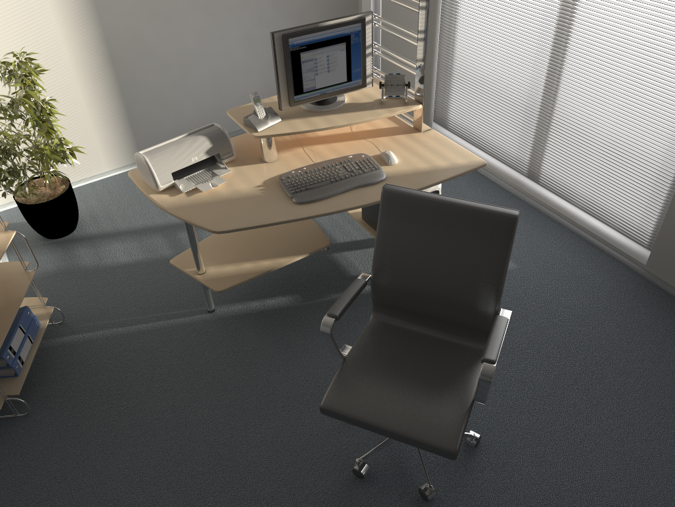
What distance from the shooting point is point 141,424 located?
2.61 meters

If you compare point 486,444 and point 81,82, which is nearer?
point 486,444

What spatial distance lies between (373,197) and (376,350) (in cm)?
74

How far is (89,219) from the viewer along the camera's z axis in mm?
3822

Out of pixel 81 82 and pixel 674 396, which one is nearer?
pixel 674 396

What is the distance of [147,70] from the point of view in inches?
157

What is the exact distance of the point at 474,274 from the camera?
206 cm

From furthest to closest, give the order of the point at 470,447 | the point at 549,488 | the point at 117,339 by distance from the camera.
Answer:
the point at 117,339 → the point at 470,447 → the point at 549,488

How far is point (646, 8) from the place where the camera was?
8.93 feet

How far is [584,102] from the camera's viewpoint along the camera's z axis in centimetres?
322

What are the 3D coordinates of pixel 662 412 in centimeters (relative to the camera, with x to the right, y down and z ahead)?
(141, 69, 255)

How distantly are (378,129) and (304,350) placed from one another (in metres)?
1.21

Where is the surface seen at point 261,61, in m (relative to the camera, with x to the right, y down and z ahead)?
(-0.57, -1.45, 4.40)

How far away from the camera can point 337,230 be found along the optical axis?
362 centimetres

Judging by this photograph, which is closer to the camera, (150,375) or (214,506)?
(214,506)

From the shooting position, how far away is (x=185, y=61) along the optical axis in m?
4.09

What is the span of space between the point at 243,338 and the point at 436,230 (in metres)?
1.33

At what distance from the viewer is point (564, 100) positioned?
131 inches

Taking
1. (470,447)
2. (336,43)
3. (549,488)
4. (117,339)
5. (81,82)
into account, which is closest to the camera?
(549,488)

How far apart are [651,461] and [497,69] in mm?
2417

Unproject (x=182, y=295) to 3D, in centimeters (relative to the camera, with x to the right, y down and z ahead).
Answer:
(-86, 23, 324)

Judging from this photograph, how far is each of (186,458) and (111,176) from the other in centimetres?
246

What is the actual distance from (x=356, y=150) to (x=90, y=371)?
1.70 m
